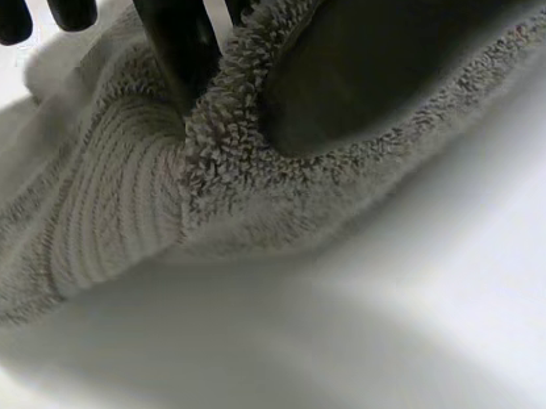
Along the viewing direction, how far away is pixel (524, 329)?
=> ~16.8 centimetres
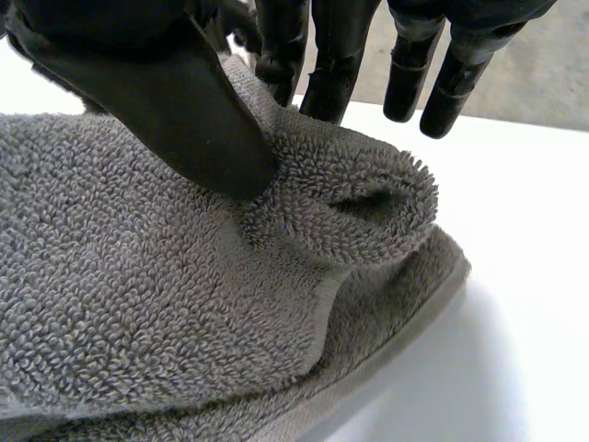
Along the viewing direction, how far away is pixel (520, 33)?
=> ~54.9 centimetres
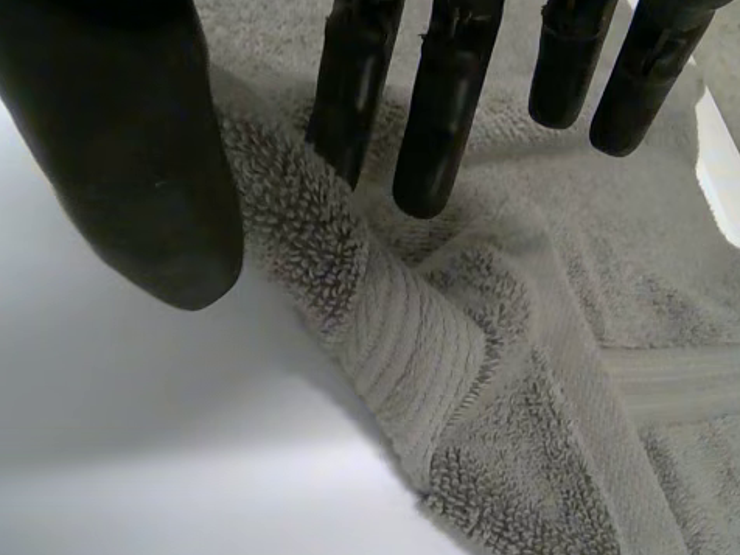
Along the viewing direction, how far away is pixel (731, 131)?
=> ~63.4 centimetres
